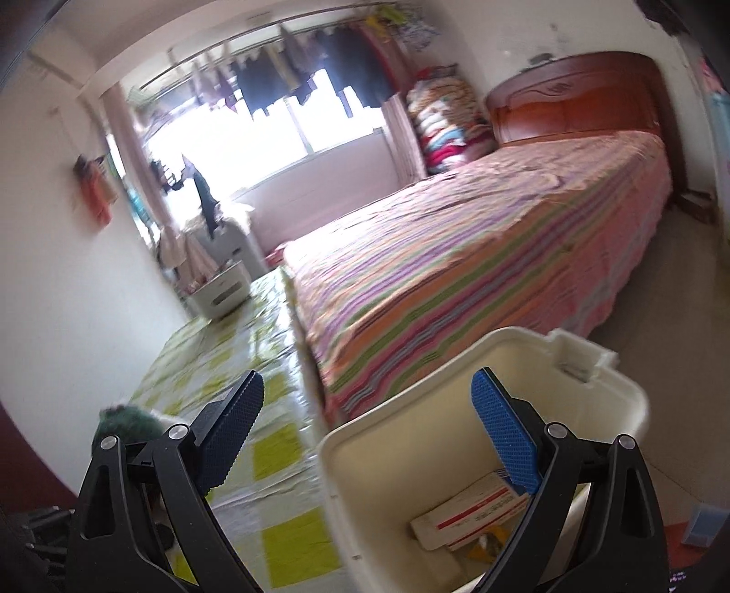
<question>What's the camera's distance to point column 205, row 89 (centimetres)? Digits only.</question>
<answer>146.5</answer>
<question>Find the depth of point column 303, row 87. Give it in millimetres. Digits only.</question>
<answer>1763</answer>
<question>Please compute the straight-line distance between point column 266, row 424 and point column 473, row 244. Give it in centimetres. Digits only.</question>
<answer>40.0</answer>
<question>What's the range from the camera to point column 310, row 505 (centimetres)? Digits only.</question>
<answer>16.0</answer>
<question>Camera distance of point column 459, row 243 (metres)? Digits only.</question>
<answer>0.457</answer>
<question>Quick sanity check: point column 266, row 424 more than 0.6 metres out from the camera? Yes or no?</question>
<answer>no</answer>
